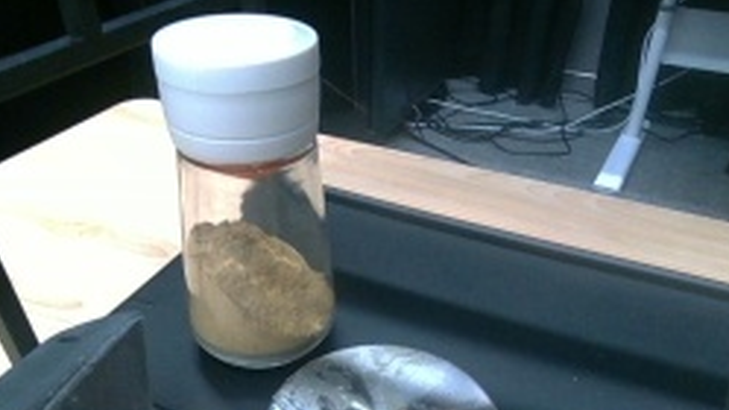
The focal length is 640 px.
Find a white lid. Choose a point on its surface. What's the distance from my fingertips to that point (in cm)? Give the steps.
Where the fingertips would meet: at (424, 327), depth ≈ 11.2 cm
White lid: at (235, 60), depth ≈ 19.6 cm
Forward = object depth − fingertip depth = 19.6 − 11.2 = 8.4 cm
Right of the fingertips ≈ -5.2 cm
Down from the fingertips ≈ -7.8 cm
Total distance = √(forward² + right² + down²) = √(8.4² + (-5.2)² + (-7.8)²) = 12.6 cm
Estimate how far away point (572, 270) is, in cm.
33.4
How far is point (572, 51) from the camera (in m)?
2.17
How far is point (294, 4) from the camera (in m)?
1.56
